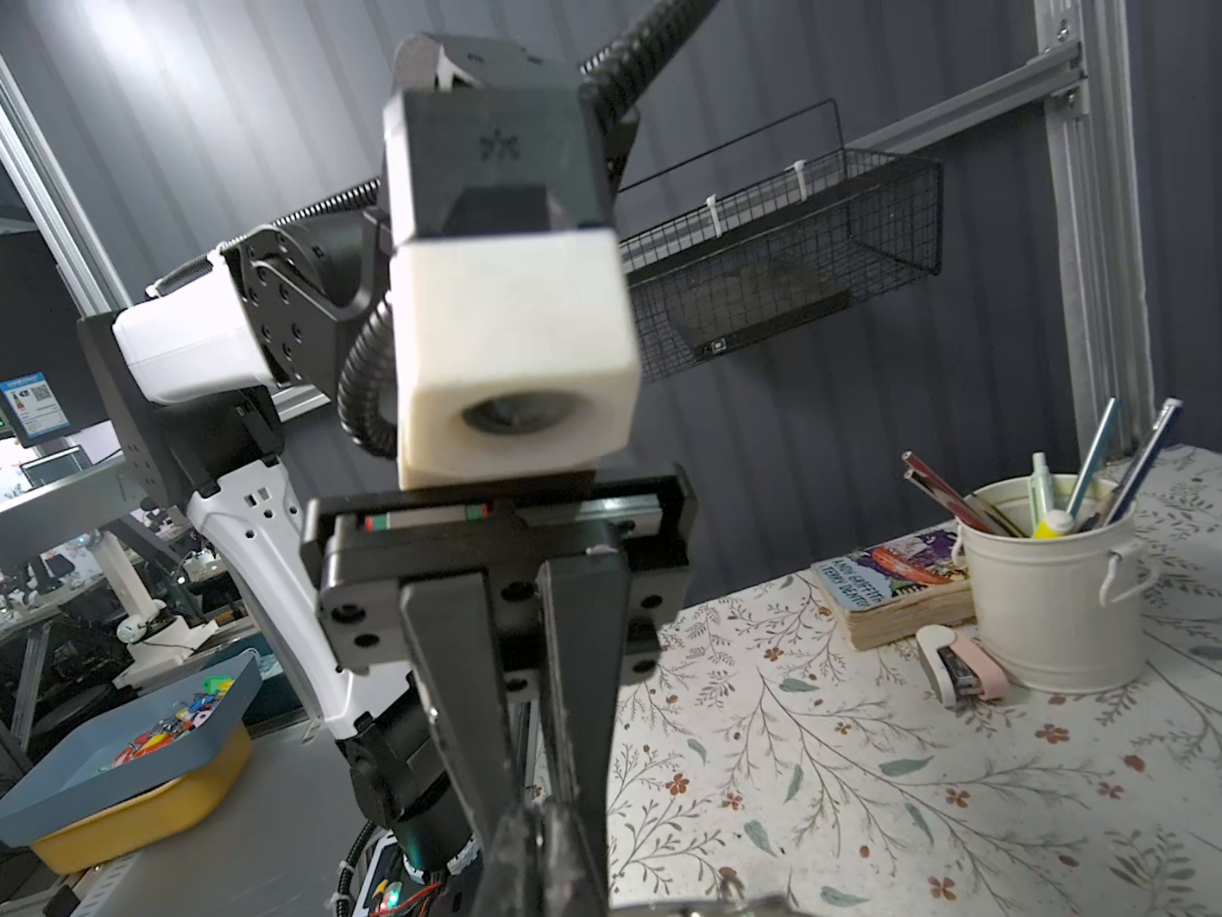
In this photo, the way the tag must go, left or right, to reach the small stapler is right.
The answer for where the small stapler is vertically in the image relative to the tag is down.
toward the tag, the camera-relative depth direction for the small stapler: farther
